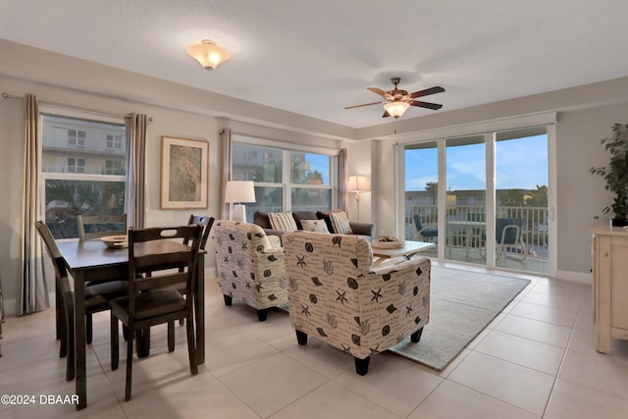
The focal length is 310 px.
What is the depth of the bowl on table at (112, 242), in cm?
229.5
